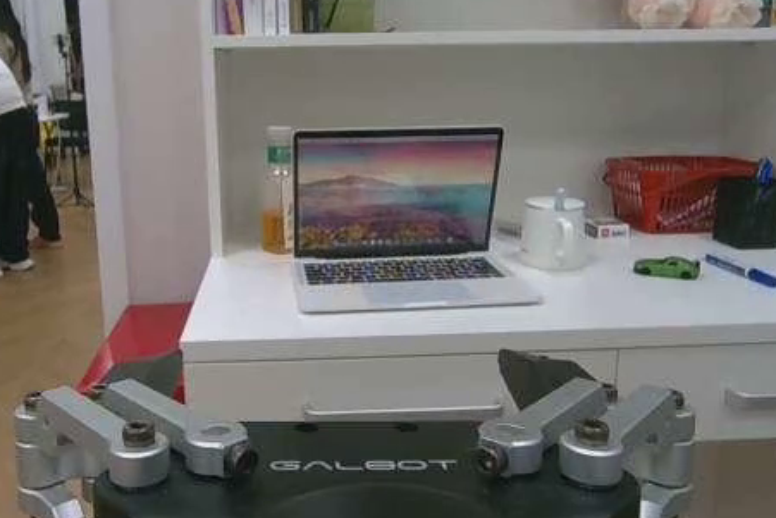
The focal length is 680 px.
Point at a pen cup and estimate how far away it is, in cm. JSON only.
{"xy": [749, 212], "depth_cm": 106.0}
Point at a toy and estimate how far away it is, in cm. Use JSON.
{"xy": [666, 271], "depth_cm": 94.6}
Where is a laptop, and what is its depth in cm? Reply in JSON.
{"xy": [401, 215], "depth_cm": 100.2}
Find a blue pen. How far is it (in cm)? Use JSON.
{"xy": [742, 271], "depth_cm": 95.1}
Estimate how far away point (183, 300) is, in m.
1.344
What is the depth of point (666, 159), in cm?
130.4
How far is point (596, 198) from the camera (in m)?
1.326
